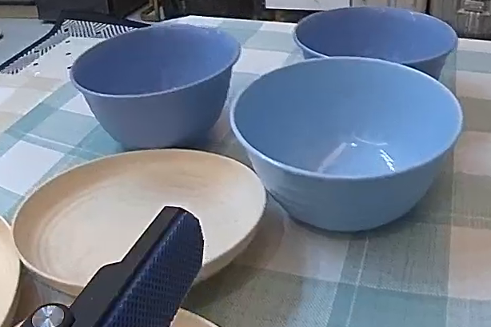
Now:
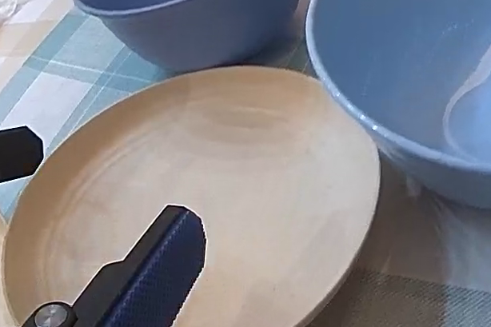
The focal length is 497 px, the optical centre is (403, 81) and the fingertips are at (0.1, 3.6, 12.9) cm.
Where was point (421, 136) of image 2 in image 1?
[309, 171]
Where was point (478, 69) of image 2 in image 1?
[333, 154]
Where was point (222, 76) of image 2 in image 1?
[166, 153]
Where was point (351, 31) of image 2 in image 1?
[261, 123]
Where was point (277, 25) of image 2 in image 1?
[204, 129]
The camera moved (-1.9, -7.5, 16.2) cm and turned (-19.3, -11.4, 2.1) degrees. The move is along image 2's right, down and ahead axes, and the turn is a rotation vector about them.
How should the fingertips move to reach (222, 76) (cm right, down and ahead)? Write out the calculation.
Match in image 1: (166, 153)
Lens distortion: too large to triangulate
Depth ~ 30.4 cm
Right of the camera ~ -11.6 cm
Down from the camera ~ -0.3 cm
From the fingertips = (right, down, depth) - fingertips = (-11.6, -0.3, 30.4) - (0.1, 3.6, 12.9) = (-11.7, -3.9, 17.5) cm
Would the fingertips close on that exact spot? no
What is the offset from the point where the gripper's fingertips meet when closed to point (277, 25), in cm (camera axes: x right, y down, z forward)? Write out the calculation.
Match in image 1: (204, 129)
Lens distortion: significant, but it mostly cancels in the depth
With the camera's turn undone = (204, 129) rotated by (19.3, 11.4, -2.1) degrees = (308, -34)
Shift in y = -34 - 25 = -59 px
Pixels from centre = -34 - 81 = -115 px
Depth = (focal length * move down - pixels from centre * move ahead) / shift = (497 * (-7.5) - (-115) * 16.2) / (-59) = (-3727.5 - (-1863)) / (-59) = -1864.5 / (-59) = 31.6 cm
Right of the camera ~ -8.3 cm
Down from the camera ~ -3.7 cm
From the fingertips = (right, down, depth) - fingertips = (-8.3, -3.7, 31.6) - (0.1, 3.6, 12.9) = (-8.4, -7.3, 18.7) cm
Would the fingertips close on that exact spot? no
